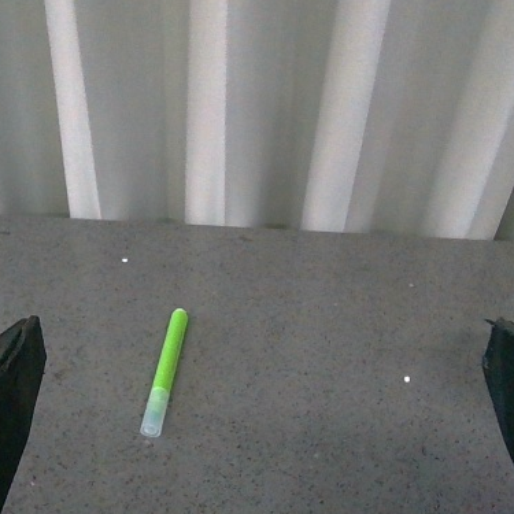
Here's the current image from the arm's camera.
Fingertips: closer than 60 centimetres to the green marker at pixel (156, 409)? Yes.
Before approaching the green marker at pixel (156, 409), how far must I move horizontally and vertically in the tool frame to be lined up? Left: 5.0 centimetres / down: 26.9 centimetres.
